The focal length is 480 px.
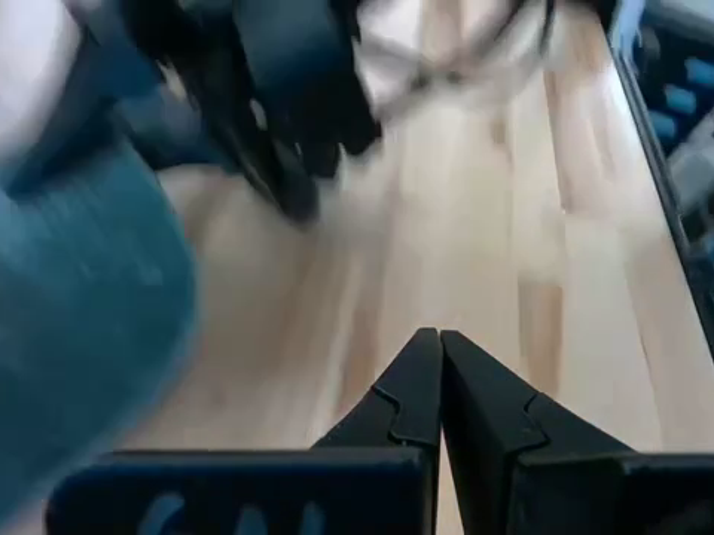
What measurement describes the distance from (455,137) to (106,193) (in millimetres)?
291

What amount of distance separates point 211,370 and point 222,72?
13.6 cm

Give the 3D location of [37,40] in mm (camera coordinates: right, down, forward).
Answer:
(-225, -161, 363)

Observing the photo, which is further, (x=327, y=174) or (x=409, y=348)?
(x=327, y=174)

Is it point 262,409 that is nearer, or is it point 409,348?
point 409,348

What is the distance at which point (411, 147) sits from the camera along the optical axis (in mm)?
398

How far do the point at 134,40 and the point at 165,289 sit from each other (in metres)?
0.108

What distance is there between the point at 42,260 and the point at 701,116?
32.78 inches

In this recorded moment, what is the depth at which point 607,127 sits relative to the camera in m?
0.510

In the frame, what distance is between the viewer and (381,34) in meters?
0.514

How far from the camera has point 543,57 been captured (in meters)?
0.603

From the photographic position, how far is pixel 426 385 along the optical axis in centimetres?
7.5

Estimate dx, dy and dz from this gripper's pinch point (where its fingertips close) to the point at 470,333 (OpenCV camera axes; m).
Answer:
(0.049, 0.020, 0.182)

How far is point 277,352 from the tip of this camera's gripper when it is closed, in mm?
159

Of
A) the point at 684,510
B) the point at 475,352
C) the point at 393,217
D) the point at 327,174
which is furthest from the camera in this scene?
the point at 393,217

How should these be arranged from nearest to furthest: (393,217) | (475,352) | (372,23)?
(475,352) → (393,217) → (372,23)

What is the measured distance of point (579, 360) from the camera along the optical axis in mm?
296

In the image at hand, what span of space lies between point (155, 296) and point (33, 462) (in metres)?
0.079

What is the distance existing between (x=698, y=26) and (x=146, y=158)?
0.725 m

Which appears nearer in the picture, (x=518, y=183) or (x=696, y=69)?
(x=518, y=183)

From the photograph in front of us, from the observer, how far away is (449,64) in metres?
0.515

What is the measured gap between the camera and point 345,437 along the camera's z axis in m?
0.061

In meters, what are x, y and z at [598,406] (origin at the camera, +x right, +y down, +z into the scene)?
(0.146, 0.084, 0.277)

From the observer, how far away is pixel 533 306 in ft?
1.038

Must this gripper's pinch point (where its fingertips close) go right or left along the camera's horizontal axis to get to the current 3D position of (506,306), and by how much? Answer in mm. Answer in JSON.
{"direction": "right", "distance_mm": 78}

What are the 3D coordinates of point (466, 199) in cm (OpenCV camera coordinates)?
(8.6, -5.3, 37.2)

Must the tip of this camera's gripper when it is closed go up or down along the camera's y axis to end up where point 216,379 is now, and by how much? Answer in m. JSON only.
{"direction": "down", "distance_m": 0.034}
